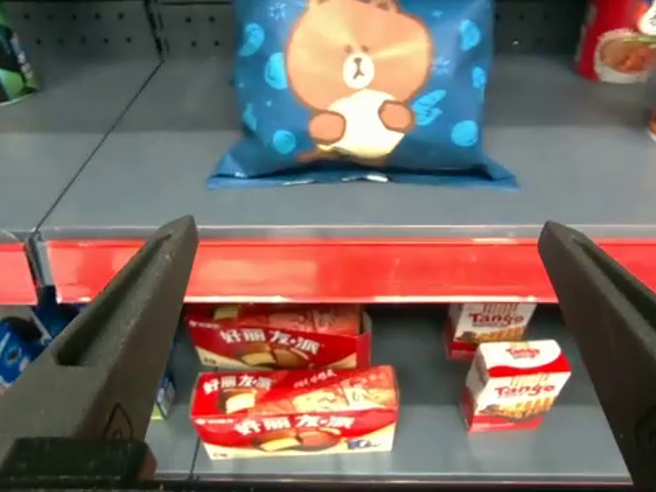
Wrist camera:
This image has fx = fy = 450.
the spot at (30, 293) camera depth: 11.6 inches
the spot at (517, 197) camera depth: 11.7 inches
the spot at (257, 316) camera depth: 23.5 inches
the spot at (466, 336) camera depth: 25.8 inches
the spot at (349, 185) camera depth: 12.4 inches
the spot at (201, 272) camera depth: 11.1 inches
